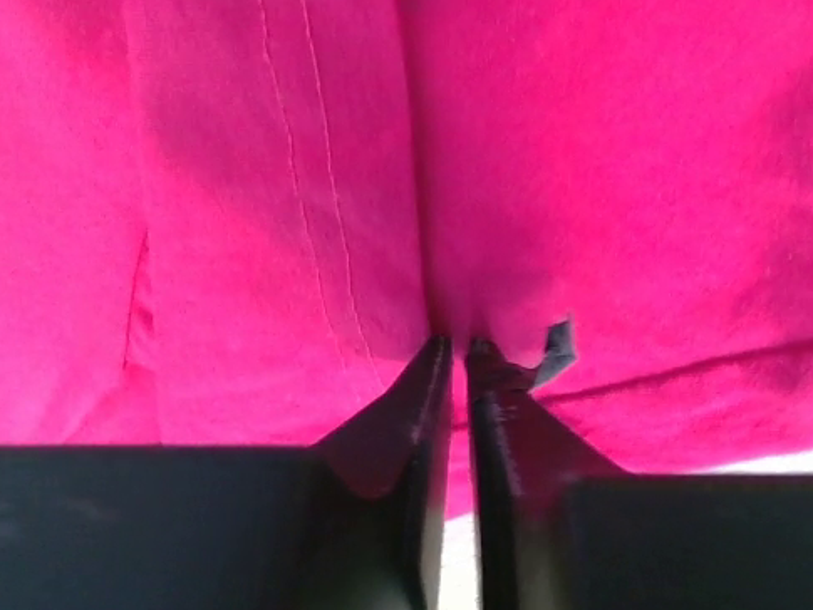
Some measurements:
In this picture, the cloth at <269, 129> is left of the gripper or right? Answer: Left!
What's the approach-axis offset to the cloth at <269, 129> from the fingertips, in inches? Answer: Close to 0.4 in.
